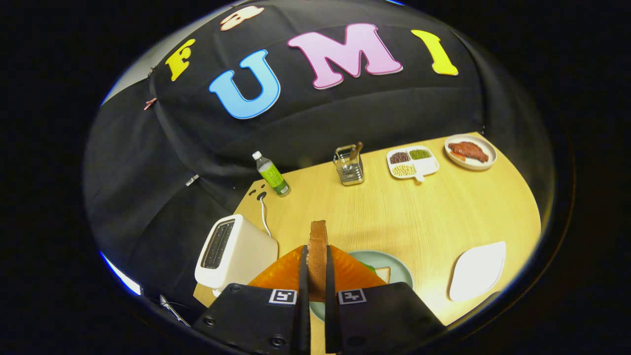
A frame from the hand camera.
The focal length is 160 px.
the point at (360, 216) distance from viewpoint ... 39.1 cm
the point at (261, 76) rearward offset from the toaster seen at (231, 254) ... 22.8 cm
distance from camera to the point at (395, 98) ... 46.6 cm
